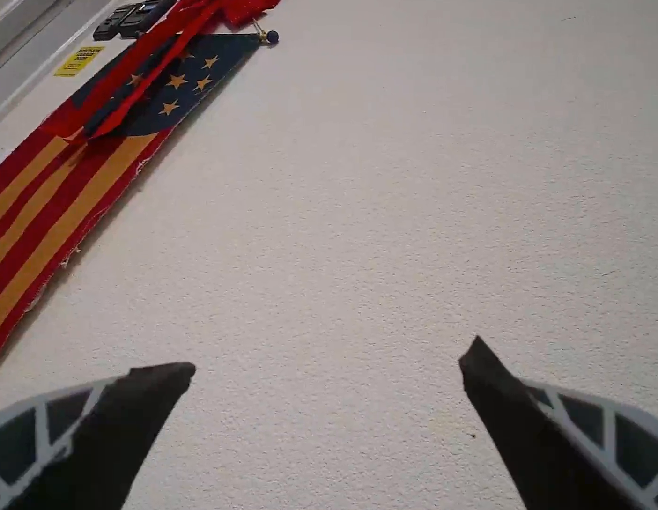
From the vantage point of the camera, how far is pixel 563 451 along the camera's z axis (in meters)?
0.077

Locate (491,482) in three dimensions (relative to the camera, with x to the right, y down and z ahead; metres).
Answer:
(0.112, 0.156, 0.299)

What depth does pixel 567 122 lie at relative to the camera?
45.1 cm

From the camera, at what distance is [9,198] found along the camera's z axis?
2.253 ft

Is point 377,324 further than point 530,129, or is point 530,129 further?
point 530,129

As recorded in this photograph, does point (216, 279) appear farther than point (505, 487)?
Yes

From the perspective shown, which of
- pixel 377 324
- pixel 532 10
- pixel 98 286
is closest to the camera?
pixel 377 324

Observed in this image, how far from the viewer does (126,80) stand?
2.521 ft

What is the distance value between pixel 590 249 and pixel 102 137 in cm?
68.9

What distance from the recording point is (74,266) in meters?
0.556

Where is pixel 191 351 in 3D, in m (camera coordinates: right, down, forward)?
(-0.132, 0.093, 0.432)

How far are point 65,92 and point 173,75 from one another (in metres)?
0.309

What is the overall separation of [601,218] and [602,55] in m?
0.240

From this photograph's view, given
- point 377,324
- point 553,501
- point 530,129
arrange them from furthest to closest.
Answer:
point 530,129
point 377,324
point 553,501

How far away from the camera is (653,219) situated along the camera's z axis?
366mm

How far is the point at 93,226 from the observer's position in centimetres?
57.4

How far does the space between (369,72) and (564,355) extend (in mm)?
434

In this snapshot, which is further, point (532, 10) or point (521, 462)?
point (532, 10)

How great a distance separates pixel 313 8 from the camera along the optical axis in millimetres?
747

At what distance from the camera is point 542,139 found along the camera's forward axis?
44.8 centimetres

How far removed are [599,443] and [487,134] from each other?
0.446 metres

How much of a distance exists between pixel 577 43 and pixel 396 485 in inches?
20.79

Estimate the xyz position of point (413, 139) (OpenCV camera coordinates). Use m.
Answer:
(0.094, -0.129, 0.502)
